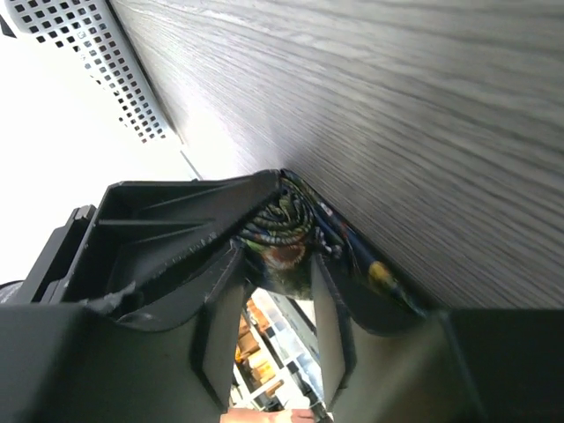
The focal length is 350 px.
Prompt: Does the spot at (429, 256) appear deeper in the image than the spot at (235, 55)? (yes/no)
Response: no

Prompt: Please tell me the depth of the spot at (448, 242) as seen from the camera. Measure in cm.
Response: 8.6

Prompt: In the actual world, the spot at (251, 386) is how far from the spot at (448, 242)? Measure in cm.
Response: 387.6

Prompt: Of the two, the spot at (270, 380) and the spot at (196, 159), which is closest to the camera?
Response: spot at (196, 159)

